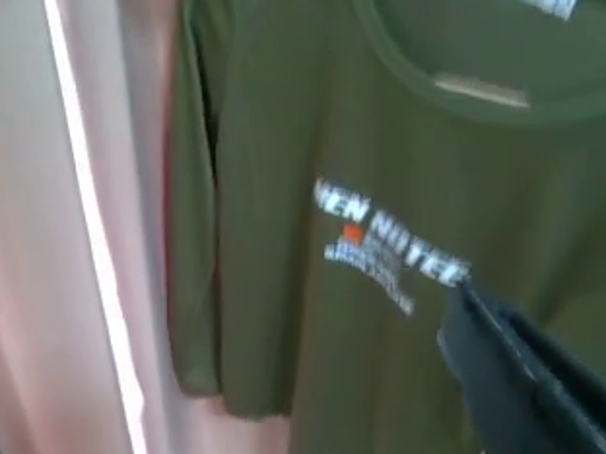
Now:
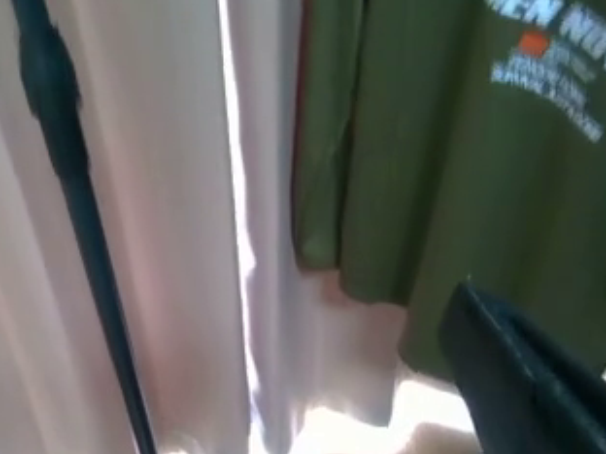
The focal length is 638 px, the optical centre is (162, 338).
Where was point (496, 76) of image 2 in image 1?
[328, 255]
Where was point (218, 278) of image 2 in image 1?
[109, 414]
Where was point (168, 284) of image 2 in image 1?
[61, 421]
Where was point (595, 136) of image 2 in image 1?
[408, 310]
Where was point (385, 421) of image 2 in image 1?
out of view
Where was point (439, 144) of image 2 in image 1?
[291, 302]
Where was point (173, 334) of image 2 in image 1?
out of view
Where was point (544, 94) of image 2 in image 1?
[367, 272]
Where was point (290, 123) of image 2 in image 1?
[161, 280]
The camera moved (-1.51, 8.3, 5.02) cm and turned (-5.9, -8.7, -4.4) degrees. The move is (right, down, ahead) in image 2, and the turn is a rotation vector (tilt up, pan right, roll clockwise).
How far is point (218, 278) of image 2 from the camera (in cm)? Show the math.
In image 1: (109, 414)
Lens distortion: small
Corrected for the turn = (109, 414) rotated by (5.9, 8.7, 4.4) degrees = (203, 347)
Parallax in y = 347 - 278 = 69 px
Pixels from centre = 347 - 338 = 9 px
Depth = (focal length × move down - pixels from centre × move ahead) / parallax = (638 × 8.3 - 9 × 5.02) / 69 = (5295.4 - 45.18) / 69 = 5250.22 / 69 = 76.1 cm
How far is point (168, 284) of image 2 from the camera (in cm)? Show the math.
In image 1: (61, 421)
Lens distortion: small
Corrected for the turn = (61, 421) rotated by (5.9, 8.7, 4.4) degrees = (156, 350)
Parallax in y = 350 - 284 = 66 px
Pixels from centre = 350 - 338 = 12 px
Depth = (focal length × move down - pixels from centre × move ahead) / parallax = (638 × 8.3 - 12 × 5.02) / 66 = (5295.4 - 60.24) / 66 = 5235.16 / 66 = 79.3 cm
